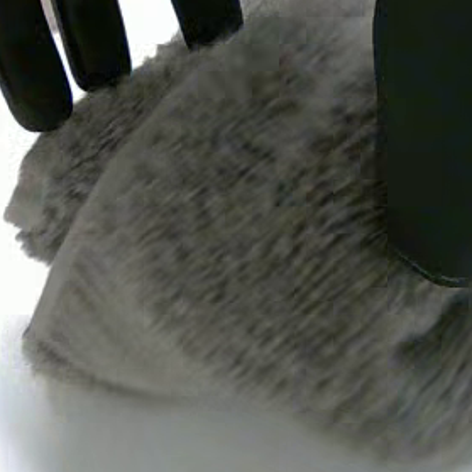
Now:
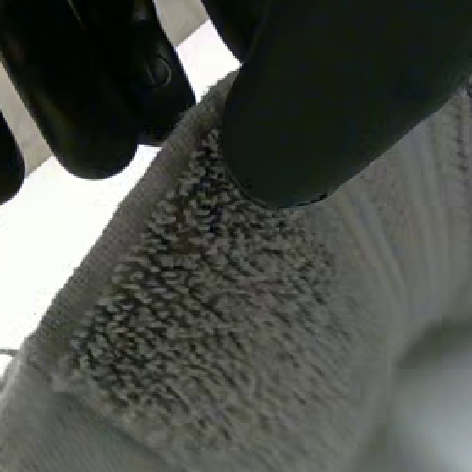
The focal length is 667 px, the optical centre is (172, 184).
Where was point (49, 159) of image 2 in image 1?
out of view
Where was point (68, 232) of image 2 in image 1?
out of view
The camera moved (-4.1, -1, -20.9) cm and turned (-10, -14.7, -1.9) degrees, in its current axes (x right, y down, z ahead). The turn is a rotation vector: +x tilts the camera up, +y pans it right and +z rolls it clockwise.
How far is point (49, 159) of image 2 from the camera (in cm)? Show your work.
Same point in image 1: out of view, so can't triangulate
Estimated depth ≈ 79.6 cm
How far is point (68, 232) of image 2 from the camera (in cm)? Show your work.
Same point in image 1: out of view, so can't triangulate
Estimated depth ≈ 63.2 cm
